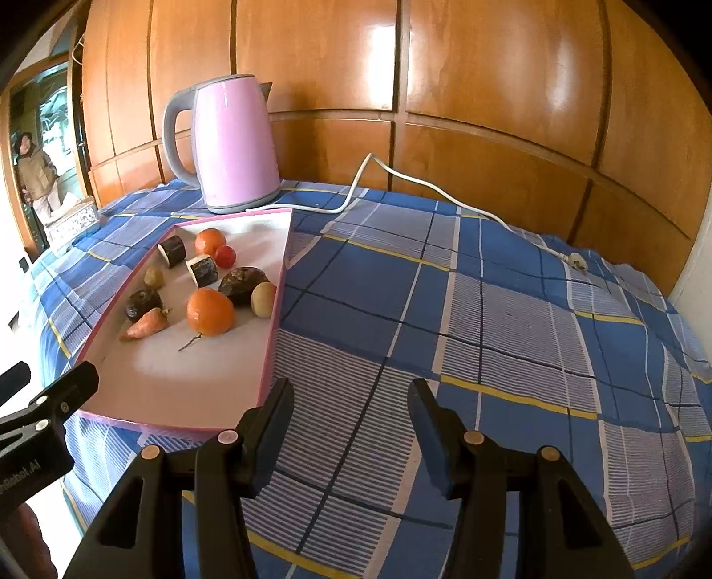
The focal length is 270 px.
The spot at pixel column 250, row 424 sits 8 centimeters from the camera.
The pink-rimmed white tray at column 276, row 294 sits 21 centimeters from the camera.
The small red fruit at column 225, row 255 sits 28 centimeters from the camera.
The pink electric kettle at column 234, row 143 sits 35 centimeters from the camera.
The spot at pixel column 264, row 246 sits 33 centimeters from the camera.
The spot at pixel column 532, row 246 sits 33 centimeters from the camera.
